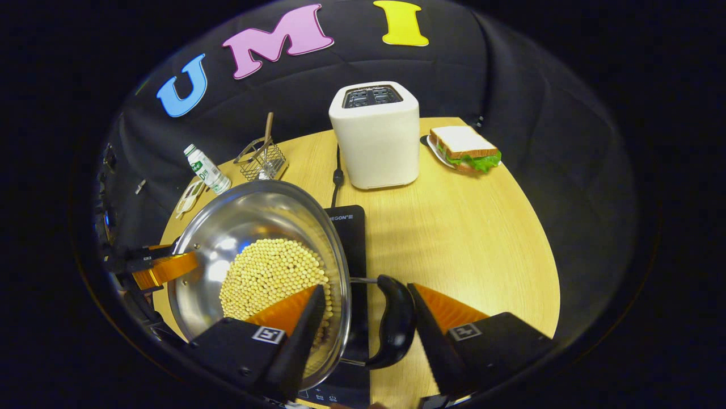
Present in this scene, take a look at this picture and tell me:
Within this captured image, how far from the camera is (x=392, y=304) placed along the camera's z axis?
0.365 feet

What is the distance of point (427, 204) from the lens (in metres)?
0.287

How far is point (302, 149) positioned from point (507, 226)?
0.542 metres

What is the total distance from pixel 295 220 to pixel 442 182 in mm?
258

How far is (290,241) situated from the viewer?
21.0 cm

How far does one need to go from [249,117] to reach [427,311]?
2.678 ft

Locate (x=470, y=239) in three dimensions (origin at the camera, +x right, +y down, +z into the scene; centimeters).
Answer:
(15.5, 5.1, 23.2)

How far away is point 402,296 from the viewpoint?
11.7 centimetres

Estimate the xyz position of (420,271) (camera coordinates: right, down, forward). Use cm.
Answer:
(7.4, 9.4, 22.2)

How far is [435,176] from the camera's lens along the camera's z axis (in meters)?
0.321

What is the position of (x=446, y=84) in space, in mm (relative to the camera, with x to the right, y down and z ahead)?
(314, -543, 491)

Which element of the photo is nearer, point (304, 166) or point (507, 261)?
point (507, 261)

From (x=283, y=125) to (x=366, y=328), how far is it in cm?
75.1

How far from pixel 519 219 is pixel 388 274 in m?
0.244

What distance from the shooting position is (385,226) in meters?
0.277

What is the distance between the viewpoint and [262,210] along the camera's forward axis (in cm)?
20.6

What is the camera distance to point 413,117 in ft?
0.669

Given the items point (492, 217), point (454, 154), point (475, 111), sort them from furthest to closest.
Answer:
point (475, 111) > point (454, 154) > point (492, 217)

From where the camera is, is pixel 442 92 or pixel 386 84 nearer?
pixel 386 84

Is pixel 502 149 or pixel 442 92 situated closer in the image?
pixel 442 92

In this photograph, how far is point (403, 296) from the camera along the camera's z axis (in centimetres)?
11.7

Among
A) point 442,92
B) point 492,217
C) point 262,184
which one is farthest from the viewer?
point 442,92

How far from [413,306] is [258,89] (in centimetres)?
77.5
